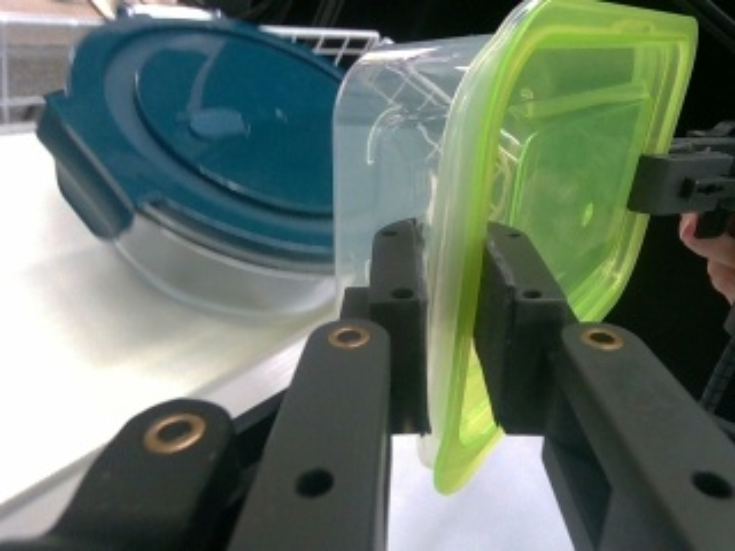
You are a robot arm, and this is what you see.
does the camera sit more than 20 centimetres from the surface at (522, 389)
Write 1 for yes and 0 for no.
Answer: 0
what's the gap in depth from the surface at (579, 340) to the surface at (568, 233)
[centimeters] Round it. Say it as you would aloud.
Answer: thirteen centimetres
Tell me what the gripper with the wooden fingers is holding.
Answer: The fingers are black, not wooden; they hold a plastic container with its lid.
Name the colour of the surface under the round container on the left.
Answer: White.
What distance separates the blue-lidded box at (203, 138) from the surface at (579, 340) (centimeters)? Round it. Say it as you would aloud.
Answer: seventeen centimetres
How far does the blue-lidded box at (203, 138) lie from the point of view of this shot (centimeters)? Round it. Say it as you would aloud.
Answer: twenty centimetres
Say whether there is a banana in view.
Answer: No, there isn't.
